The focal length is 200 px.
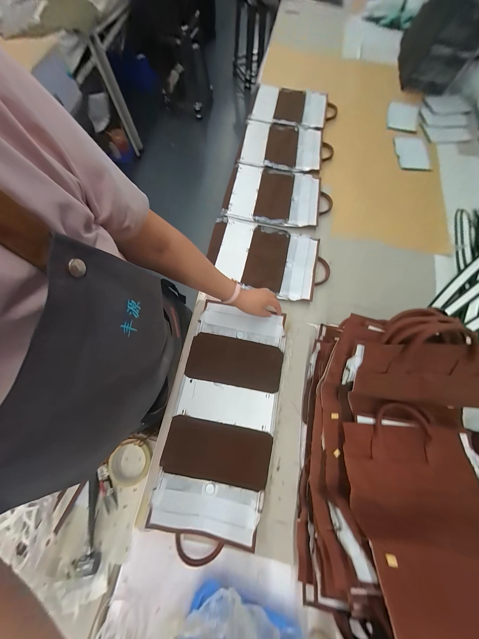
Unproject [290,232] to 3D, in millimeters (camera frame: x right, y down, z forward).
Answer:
(171, -290, 683)

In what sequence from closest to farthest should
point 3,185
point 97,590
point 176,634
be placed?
point 3,185, point 176,634, point 97,590

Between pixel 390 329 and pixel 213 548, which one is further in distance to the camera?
pixel 213 548

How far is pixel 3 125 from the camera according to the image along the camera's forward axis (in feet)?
0.423

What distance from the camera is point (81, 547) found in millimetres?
441

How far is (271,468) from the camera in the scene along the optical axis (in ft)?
1.591

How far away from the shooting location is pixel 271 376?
54.2cm

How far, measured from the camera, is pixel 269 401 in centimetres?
52.6

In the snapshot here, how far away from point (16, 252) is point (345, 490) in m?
0.591

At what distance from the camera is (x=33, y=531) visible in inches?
16.27

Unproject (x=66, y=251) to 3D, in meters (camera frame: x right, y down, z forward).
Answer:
(-0.134, -0.053, 0.158)

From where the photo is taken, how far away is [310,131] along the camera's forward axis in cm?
87.2

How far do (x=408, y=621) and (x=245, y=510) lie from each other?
27.7 centimetres

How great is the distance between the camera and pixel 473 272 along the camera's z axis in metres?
0.645

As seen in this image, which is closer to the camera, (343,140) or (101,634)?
(101,634)

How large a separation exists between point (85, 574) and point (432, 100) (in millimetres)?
1999

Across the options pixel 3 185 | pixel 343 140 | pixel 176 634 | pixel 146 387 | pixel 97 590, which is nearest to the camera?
pixel 3 185

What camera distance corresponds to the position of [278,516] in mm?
454

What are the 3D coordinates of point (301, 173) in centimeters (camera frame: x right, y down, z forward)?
(23.3, -54.3, 76.2)

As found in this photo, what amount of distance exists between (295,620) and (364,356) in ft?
1.711

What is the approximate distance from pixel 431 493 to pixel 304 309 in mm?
446

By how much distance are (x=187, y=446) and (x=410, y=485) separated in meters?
0.455

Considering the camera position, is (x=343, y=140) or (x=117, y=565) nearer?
(x=117, y=565)
